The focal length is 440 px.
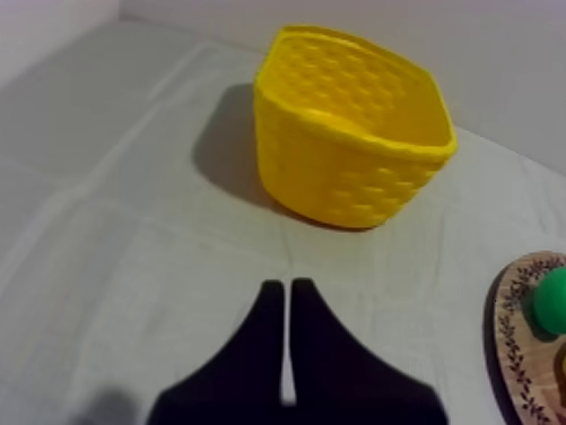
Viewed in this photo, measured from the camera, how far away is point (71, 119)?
440 millimetres

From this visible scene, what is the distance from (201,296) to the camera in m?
0.32

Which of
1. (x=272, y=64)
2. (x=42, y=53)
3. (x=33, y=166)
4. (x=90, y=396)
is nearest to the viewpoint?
(x=90, y=396)

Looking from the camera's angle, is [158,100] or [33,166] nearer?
[33,166]

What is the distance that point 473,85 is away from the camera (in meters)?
0.63

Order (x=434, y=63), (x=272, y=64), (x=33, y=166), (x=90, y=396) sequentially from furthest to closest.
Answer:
(x=434, y=63) > (x=272, y=64) > (x=33, y=166) > (x=90, y=396)

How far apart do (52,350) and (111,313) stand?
0.05 m

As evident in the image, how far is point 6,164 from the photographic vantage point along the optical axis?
36.2 centimetres

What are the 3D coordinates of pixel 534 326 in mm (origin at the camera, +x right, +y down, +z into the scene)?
(252, 113, 374)

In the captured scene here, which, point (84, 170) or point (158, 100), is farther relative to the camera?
point (158, 100)

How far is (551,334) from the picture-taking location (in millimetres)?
372

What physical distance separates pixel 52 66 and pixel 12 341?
1.373 ft

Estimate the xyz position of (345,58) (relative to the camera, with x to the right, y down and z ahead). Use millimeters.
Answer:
(76, -189, 510)

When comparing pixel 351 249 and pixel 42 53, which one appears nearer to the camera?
pixel 351 249

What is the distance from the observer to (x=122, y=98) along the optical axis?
493mm

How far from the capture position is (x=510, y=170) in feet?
2.05

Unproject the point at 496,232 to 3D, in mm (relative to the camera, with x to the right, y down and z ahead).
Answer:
(260, 24, 487)

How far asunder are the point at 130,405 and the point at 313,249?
21.1 cm

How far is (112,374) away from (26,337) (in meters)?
0.07

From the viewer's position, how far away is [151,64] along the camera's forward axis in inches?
22.85

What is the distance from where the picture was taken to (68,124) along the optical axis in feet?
1.42

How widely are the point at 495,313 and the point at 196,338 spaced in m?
0.27

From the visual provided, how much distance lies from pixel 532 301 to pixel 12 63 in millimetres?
667
